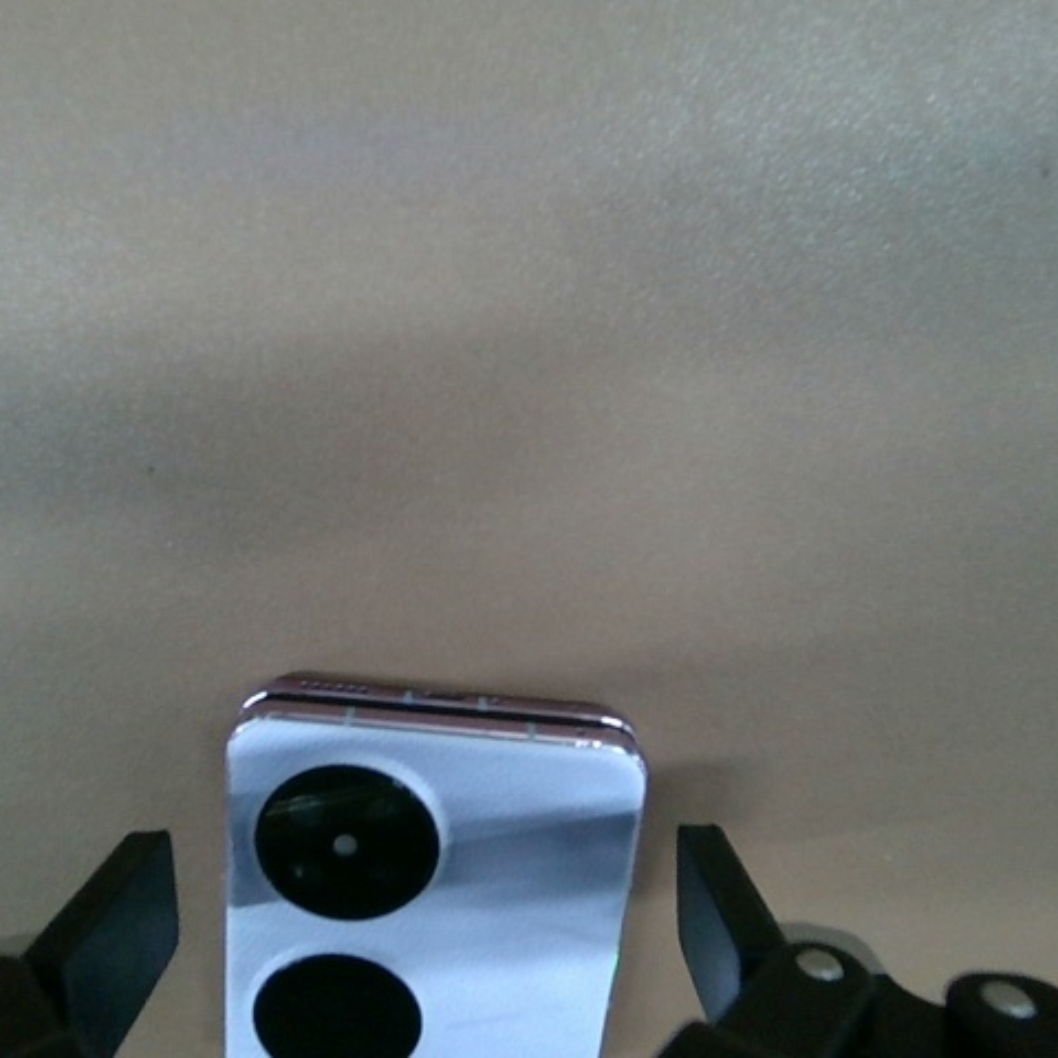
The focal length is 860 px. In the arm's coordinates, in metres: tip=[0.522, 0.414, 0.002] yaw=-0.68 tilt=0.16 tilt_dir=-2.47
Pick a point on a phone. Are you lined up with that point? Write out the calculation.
Phone: pixel (430, 843)
Going straight down, the gripper lands at: (427, 843)
Offset right in the picture ≈ 0.003 m
Offset up in the picture ≈ 0.015 m
Picture right, in the arm's axes = (cos(yaw), sin(yaw)) = (cos(-0.68), sin(-0.68)) = (0.778, -0.629)
Picture up, in the arm's axes = (-sin(yaw), cos(yaw)) = (0.629, 0.778)
Move = offset right × picture right + offset up × picture up = 0.003 × (0.778, -0.629) + 0.015 × (0.629, 0.778) = (0.012, 0.010) m
Target = tip + move = (0.522, 0.414) + (0.012, 0.010) = (0.534, 0.424) m
Length of the move = √(0.012² + 0.010²) = 0.016 m
Lined up (within 0.02 m)? 0.016 < 0.02, so yes
